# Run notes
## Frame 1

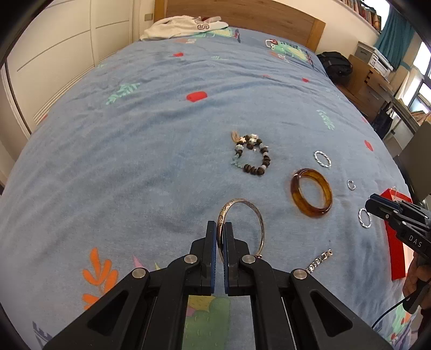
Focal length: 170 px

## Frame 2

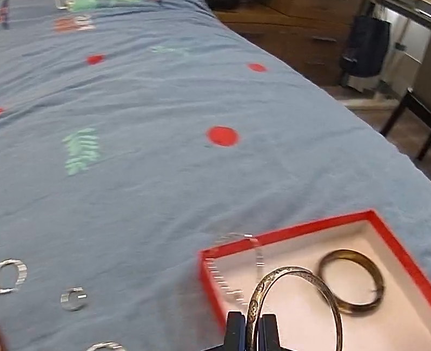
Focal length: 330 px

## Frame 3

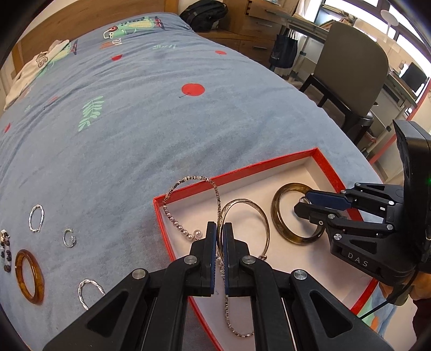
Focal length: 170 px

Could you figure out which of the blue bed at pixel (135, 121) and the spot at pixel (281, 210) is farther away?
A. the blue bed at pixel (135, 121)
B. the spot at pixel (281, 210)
A. the blue bed at pixel (135, 121)
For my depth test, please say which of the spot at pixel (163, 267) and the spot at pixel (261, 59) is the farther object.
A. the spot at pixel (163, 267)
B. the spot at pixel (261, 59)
B. the spot at pixel (261, 59)
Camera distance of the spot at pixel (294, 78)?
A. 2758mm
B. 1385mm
B. 1385mm
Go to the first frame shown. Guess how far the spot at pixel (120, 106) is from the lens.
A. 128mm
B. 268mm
B. 268mm
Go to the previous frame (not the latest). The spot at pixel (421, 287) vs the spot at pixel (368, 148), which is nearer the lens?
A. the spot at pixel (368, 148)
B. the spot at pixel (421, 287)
B. the spot at pixel (421, 287)
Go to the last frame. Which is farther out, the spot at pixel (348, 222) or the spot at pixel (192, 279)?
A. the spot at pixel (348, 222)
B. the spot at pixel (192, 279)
A. the spot at pixel (348, 222)
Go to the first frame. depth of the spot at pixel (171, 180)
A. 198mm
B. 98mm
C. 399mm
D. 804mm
A. 198mm
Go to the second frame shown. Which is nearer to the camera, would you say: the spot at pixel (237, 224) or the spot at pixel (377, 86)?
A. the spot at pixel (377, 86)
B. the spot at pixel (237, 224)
B. the spot at pixel (237, 224)
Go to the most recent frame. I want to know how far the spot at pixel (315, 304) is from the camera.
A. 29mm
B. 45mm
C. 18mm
B. 45mm
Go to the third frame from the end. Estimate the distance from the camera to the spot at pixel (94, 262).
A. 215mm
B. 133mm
B. 133mm
